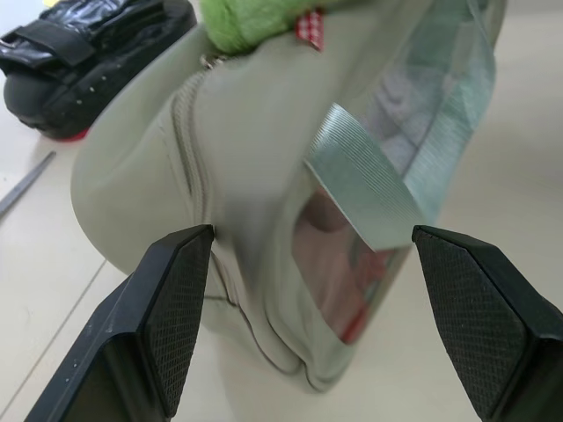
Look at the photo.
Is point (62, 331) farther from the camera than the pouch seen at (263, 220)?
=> yes
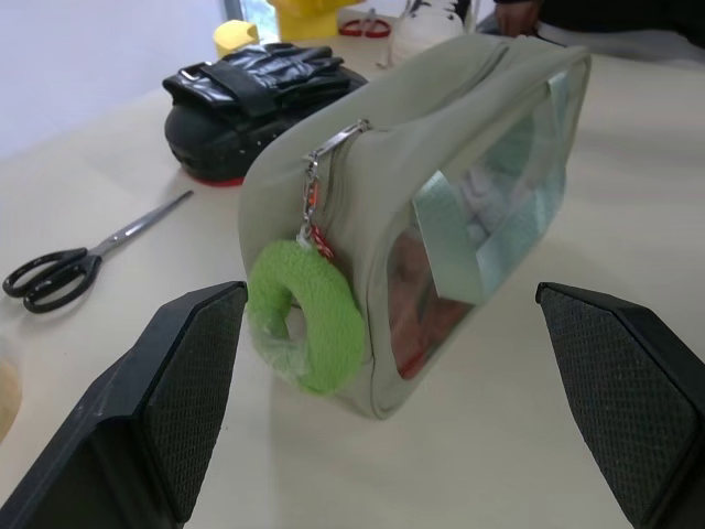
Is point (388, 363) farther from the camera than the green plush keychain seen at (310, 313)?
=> yes
